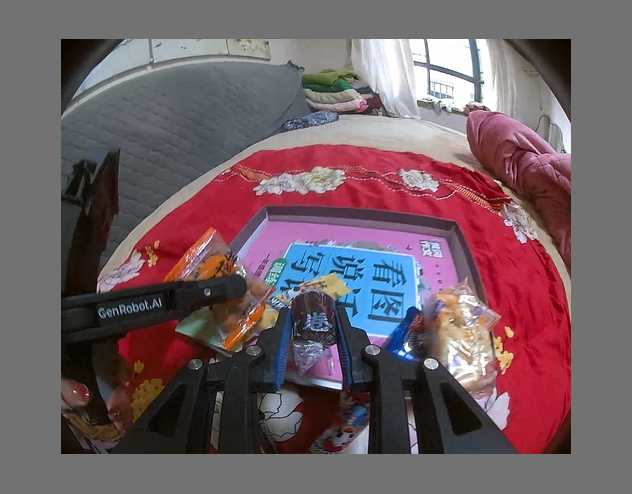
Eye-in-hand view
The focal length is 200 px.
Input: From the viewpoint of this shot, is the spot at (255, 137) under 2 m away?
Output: Yes.
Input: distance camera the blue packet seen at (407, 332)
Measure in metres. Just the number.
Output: 0.142
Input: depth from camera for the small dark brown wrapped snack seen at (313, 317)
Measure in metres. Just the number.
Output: 0.101
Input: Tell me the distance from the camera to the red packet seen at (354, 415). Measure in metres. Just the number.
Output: 0.088
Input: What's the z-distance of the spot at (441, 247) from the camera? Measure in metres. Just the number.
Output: 0.231
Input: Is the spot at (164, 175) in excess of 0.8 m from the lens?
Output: No.
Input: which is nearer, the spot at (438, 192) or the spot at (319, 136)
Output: spot at (438, 192)
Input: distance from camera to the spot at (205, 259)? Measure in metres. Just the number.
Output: 0.139
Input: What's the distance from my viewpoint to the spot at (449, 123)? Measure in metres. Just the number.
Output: 1.613
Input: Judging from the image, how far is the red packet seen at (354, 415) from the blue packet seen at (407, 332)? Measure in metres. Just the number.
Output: 0.083
